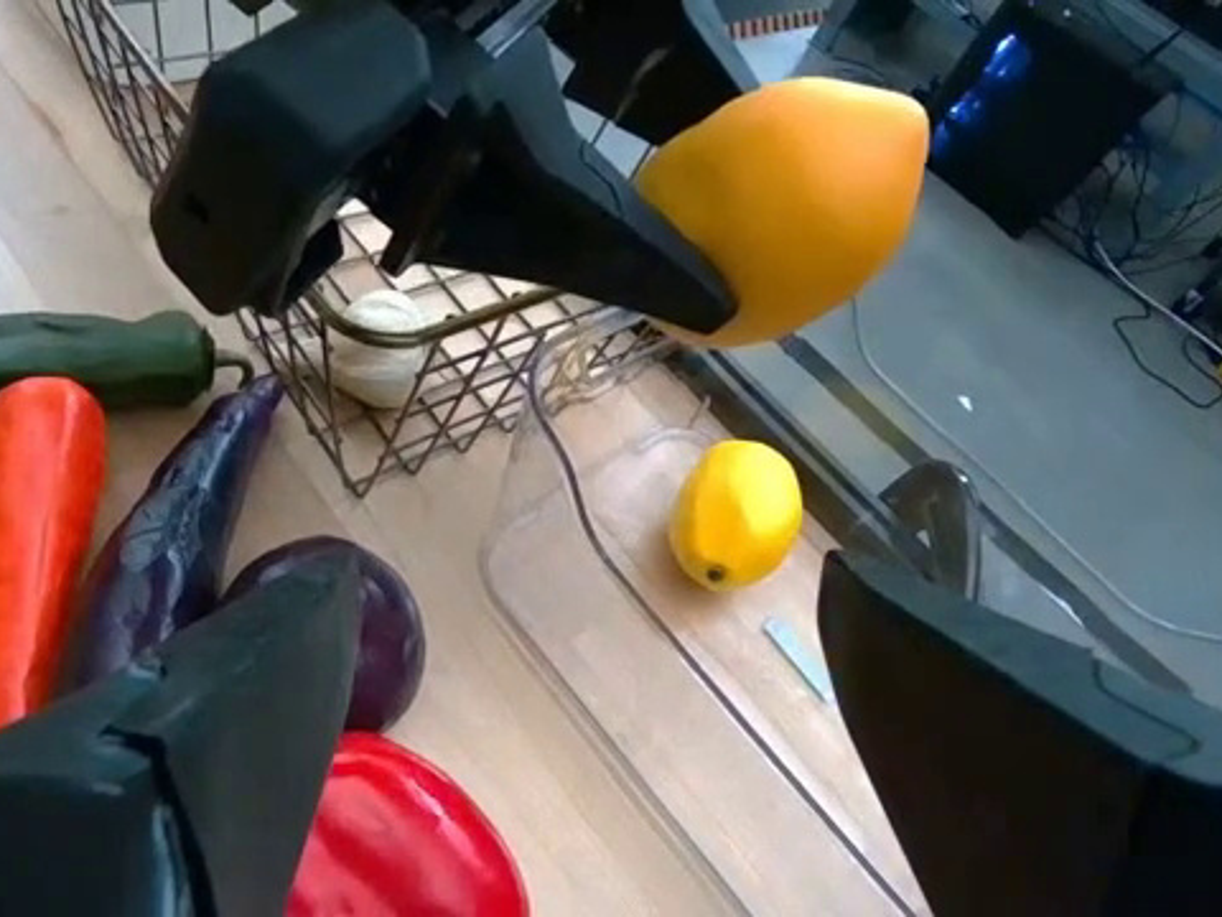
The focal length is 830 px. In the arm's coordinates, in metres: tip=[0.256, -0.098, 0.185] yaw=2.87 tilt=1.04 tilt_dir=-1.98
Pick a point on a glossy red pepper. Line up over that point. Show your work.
Glossy red pepper: pixel (406, 854)
Spot straight below the gripper: (444, 840)
Error right in the picture ≈ -0.009 m
Error up in the picture ≈ -0.004 m
Picture right, in the arm's axes = (cos(yaw), sin(yaw)) = (cos(2.87), sin(2.87)) = (-0.963, 0.268)
Picture up, in the arm's axes = (-sin(yaw), cos(yaw)) = (-0.268, -0.963)
Move = error right × picture right + error up × picture up = -0.009 × (-0.963, 0.268) + (-0.004) × (-0.268, -0.963) = (0.010, 0.001) m
Target = tip + move = (0.256, -0.098) + (0.010, 0.001) = (0.266, -0.097) m
Distance to move = √(0.010² + 0.001²) = 0.010 m
Already lined up (within 0.02 m)? 0.010 < 0.02, so yes
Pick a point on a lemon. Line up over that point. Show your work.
Lemon: pixel (734, 523)
Spot straight below the gripper: (444, 840)
Error right in the picture ≈ 0.114 m
Error up in the picture ≈ 0.132 m
Picture right, in the arm's axes = (cos(yaw), sin(yaw)) = (cos(2.87), sin(2.87)) = (-0.963, 0.268)
Picture up, in the arm's axes = (-sin(yaw), cos(yaw)) = (-0.268, -0.963)
Move = error right × picture right + error up × picture up = 0.114 × (-0.963, 0.268) + 0.132 × (-0.268, -0.963) = (-0.145, -0.097) m
Target = tip + move = (0.256, -0.098) + (-0.145, -0.097) = (0.111, -0.195) m
Distance to move = √((-0.145)² + (-0.097)²) = 0.174 m
Already lined up (within 0.02 m)? 0.174 ≥ 0.02, so no
